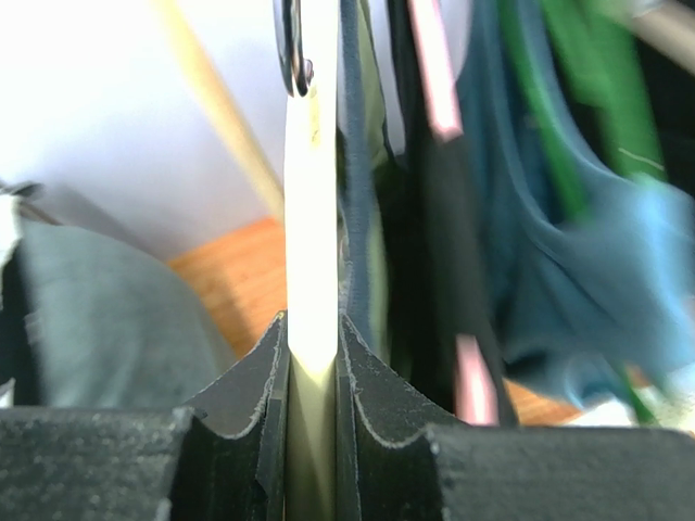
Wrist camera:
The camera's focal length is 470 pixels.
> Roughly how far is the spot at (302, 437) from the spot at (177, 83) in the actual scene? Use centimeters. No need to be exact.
approx. 54 centimeters
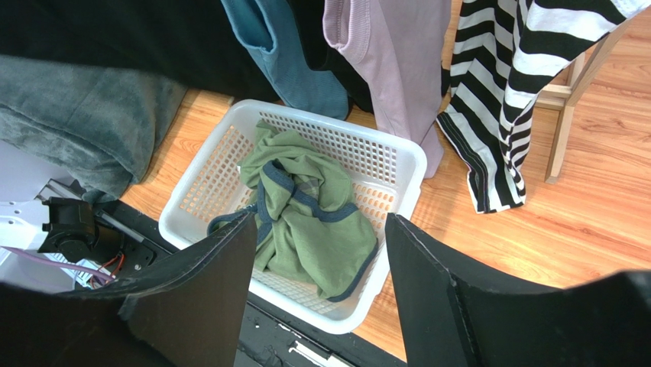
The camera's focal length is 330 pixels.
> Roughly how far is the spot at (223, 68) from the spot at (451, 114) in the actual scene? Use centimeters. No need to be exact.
approx. 38 centimeters
